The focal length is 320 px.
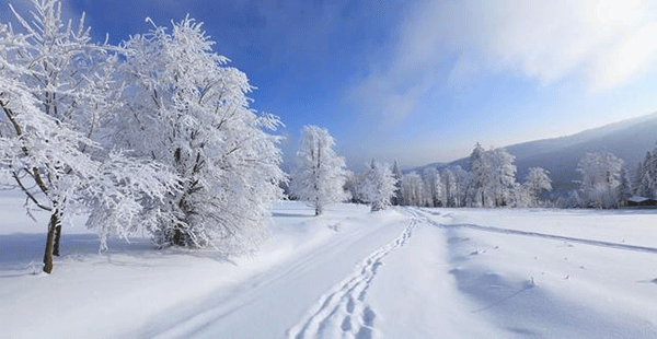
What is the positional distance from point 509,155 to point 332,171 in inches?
1632

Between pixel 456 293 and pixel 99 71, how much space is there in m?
10.6

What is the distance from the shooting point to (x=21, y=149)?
569 cm

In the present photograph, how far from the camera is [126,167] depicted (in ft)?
21.7

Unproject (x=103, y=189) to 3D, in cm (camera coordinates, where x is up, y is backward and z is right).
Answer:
(-46, -731, -508)

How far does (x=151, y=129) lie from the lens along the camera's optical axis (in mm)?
9734

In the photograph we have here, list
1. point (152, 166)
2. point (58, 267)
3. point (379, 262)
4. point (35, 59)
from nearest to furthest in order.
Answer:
1. point (35, 59)
2. point (58, 267)
3. point (152, 166)
4. point (379, 262)

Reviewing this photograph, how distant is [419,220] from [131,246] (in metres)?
29.1

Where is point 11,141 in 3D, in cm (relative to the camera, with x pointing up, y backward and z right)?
(44, -506, -495)

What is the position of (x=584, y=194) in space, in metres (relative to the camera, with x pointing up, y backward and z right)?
(-4.71, -61.91, 48.84)

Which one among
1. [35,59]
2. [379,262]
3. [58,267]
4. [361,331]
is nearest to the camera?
[361,331]

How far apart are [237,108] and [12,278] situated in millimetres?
7094

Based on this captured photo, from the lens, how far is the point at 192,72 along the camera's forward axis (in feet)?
33.5

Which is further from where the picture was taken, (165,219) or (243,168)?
(243,168)

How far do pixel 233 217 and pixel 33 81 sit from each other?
20.1 feet

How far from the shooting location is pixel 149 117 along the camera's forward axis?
962 cm

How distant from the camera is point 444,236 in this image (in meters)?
19.4

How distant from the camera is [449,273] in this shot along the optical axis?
8844mm

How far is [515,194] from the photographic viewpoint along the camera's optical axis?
218 ft

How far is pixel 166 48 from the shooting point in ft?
31.9

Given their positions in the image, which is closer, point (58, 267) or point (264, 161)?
point (58, 267)

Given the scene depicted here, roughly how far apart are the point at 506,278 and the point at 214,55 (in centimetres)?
1060

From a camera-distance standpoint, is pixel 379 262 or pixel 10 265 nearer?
pixel 10 265
